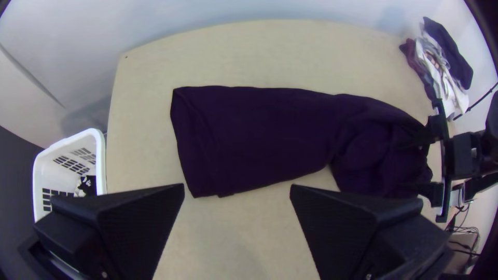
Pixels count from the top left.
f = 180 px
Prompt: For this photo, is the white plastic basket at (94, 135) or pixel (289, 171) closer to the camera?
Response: Pixel (289, 171)

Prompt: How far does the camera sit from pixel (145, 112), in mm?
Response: Roughly 324 mm

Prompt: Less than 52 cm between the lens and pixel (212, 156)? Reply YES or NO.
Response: YES

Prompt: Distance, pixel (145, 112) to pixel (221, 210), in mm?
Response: Roughly 236 mm

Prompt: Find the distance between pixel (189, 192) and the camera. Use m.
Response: Roughly 0.275 m

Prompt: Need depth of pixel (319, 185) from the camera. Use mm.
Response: Roughly 272 mm

